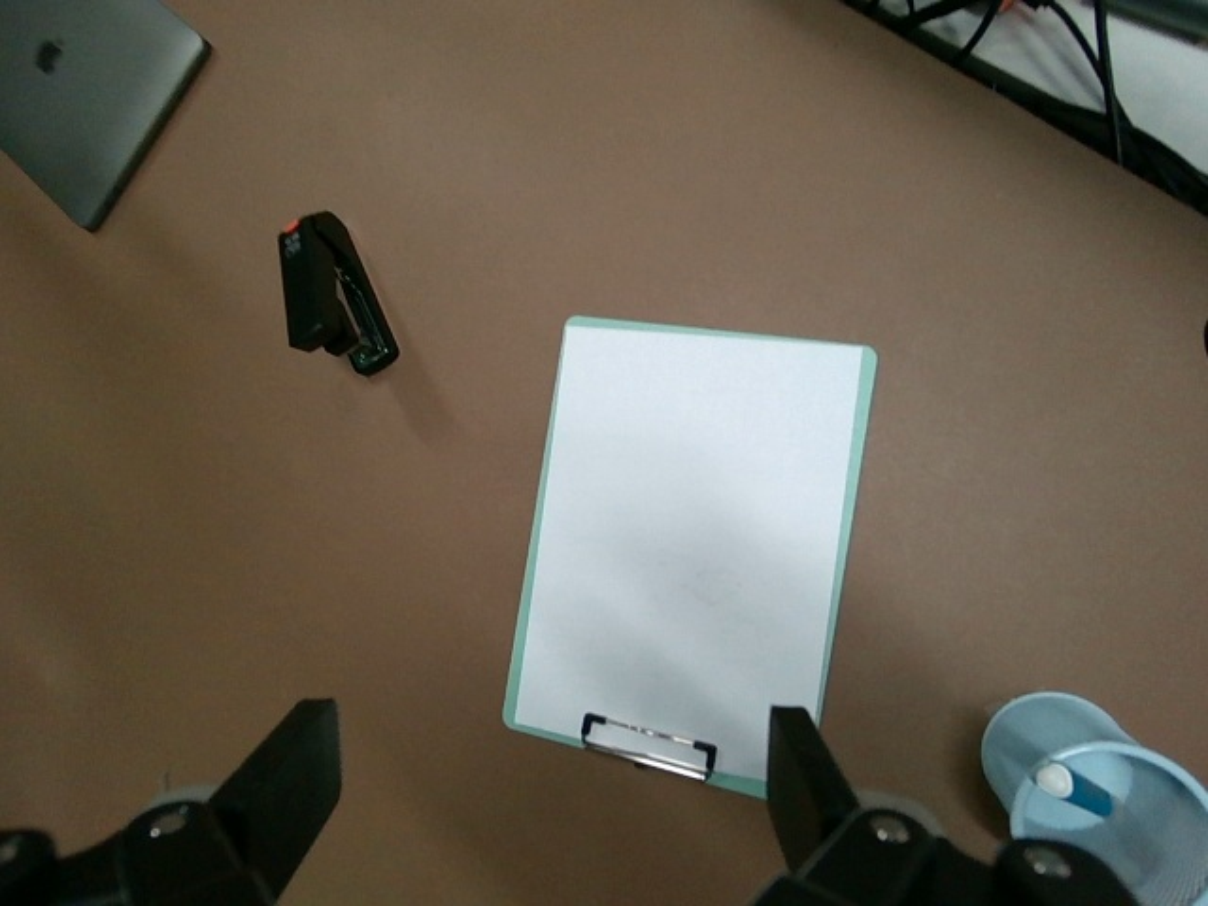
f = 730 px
how wide the clipboard at pixel x=706, y=448 is?
Roughly 221 millimeters.
which is nearer, the laptop at pixel x=95, y=70 or the clipboard at pixel x=706, y=448
The clipboard.
At what distance from the camera does the blue marker at pixel x=1059, y=782 appear?
Roughly 338 millimeters.
